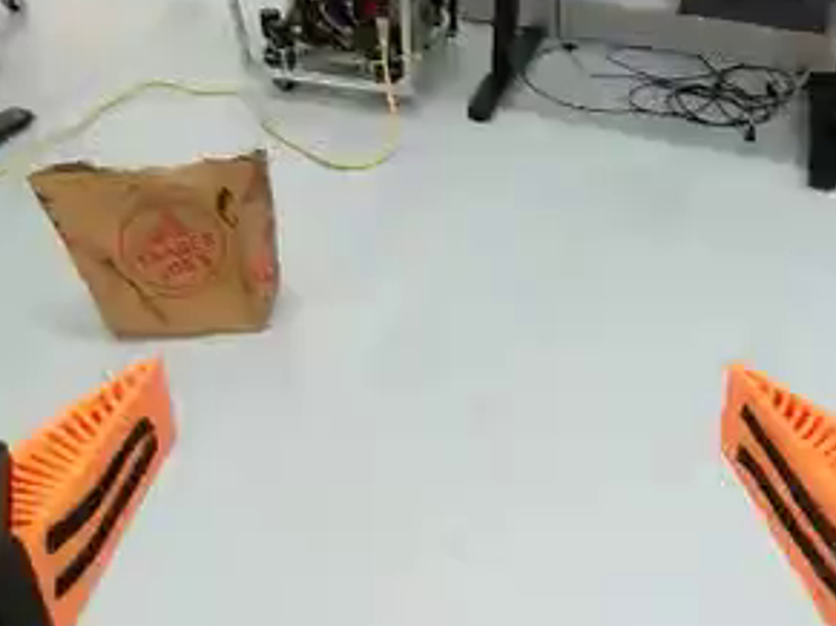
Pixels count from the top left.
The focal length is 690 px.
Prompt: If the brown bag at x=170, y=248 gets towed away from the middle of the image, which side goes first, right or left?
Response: left

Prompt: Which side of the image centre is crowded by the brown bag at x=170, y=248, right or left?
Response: left

